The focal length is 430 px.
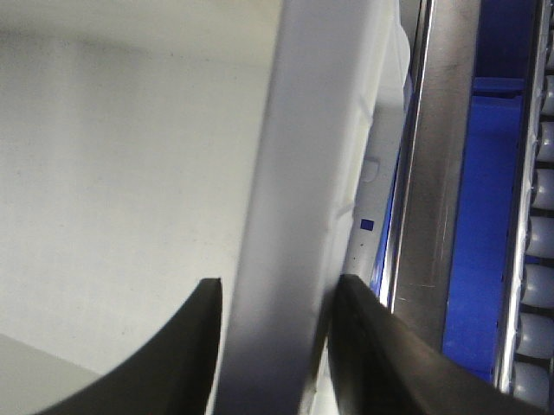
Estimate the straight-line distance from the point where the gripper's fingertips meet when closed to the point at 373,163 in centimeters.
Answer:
19.6

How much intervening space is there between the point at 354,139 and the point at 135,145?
0.899ft

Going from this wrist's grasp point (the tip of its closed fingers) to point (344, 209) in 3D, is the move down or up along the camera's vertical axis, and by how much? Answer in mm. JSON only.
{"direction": "up", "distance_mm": 27}

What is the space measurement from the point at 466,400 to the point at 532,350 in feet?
0.950

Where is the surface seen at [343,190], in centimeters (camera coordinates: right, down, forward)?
(1.3, -0.1, 8.4)

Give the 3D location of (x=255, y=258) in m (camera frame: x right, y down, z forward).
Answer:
(-0.004, 0.013, 0.086)

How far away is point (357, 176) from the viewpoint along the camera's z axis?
0.093 m

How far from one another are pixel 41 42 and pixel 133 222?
0.553ft

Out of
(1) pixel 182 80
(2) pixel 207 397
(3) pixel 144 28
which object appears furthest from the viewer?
(1) pixel 182 80

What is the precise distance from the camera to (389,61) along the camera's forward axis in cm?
17.4

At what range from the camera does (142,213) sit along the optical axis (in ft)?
1.066

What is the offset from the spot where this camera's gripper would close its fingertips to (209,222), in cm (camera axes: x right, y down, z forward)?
(-4.9, -0.9, 18.8)

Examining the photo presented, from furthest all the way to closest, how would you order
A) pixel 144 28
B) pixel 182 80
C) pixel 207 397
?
1. pixel 182 80
2. pixel 144 28
3. pixel 207 397

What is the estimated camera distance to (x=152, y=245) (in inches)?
12.67

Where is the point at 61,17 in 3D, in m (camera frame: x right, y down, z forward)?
(-0.132, -0.108, 0.265)

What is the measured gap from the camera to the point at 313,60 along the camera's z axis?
81 millimetres

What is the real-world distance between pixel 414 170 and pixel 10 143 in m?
0.327

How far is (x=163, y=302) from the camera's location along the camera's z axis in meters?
0.318

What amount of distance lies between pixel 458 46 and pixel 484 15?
0.035 metres

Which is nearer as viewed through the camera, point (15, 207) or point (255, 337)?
point (255, 337)

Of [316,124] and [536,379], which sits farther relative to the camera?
[536,379]

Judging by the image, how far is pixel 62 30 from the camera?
0.305 m

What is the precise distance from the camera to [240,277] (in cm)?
8.6

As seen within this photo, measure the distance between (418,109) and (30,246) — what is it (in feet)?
1.071

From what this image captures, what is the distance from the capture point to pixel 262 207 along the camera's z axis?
85 millimetres

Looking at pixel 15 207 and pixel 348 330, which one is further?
pixel 15 207

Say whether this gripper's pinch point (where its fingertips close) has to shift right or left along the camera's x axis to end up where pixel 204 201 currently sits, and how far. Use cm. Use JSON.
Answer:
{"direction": "left", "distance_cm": 5.2}
